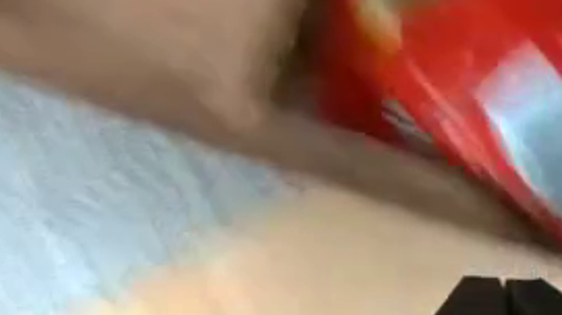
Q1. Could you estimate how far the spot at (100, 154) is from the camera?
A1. roughly 15 cm

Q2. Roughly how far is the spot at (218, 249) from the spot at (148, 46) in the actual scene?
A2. roughly 5 cm

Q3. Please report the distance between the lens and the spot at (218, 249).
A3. roughly 15 cm

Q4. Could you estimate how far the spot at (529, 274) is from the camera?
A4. roughly 15 cm

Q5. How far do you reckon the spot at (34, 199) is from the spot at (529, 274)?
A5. roughly 11 cm

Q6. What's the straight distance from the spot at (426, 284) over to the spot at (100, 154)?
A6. roughly 7 cm

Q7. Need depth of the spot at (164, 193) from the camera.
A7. roughly 15 cm

